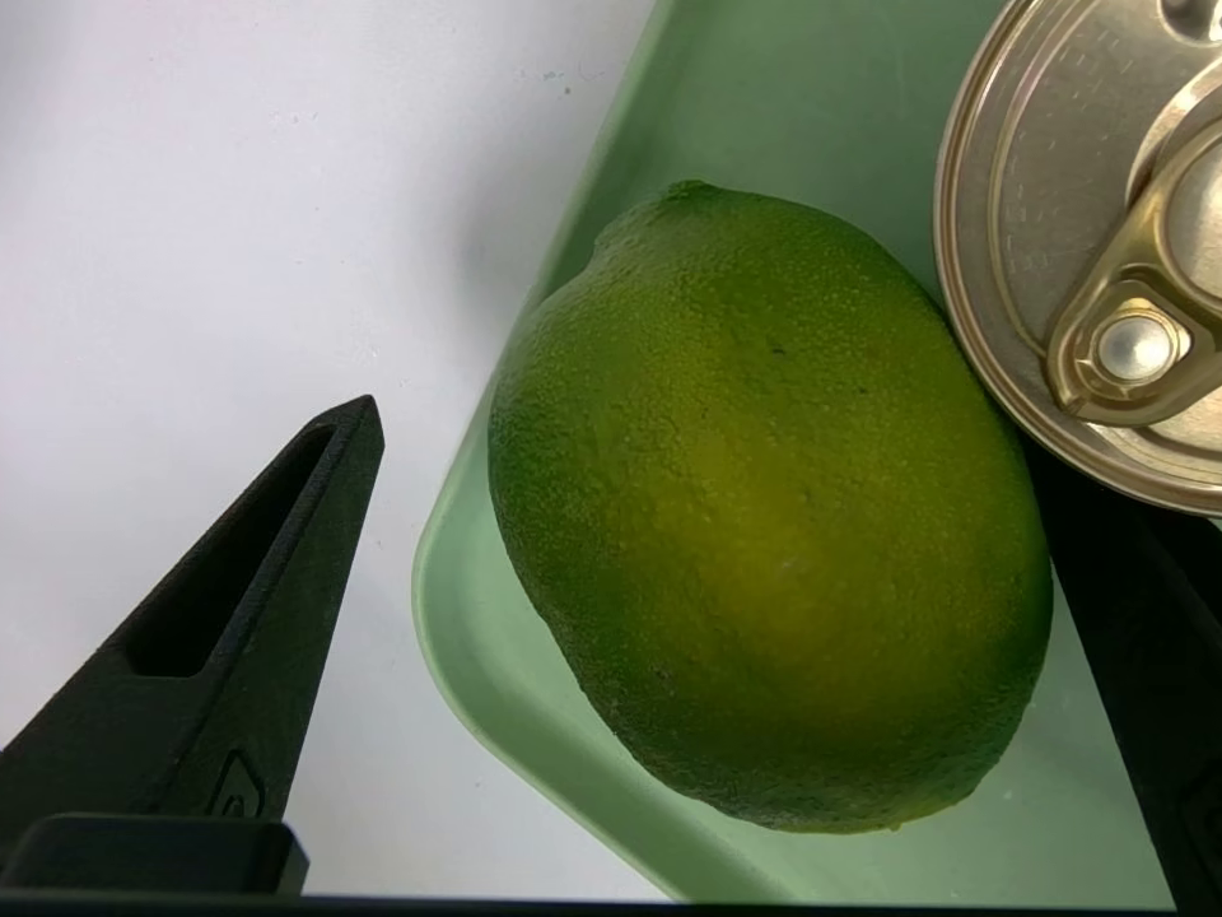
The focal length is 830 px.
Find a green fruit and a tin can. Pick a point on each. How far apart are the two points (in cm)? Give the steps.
Green fruit: pixel (770, 513), depth ≈ 7.5 cm
Tin can: pixel (1183, 233), depth ≈ 8.2 cm
Gap across the image ≈ 5.1 cm
Depth gap = 8.2 - 7.5 = 0.7 cm
Straight-line distance = sqrt(gap across the image^2 + depth gap^2) = sqrt(5.1^2 + 0.7^2) = 5.1 cm
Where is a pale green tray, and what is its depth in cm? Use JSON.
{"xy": [787, 93], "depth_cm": 12.5}
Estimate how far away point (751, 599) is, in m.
0.074
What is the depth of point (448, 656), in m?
0.173
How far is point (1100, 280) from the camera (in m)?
0.084
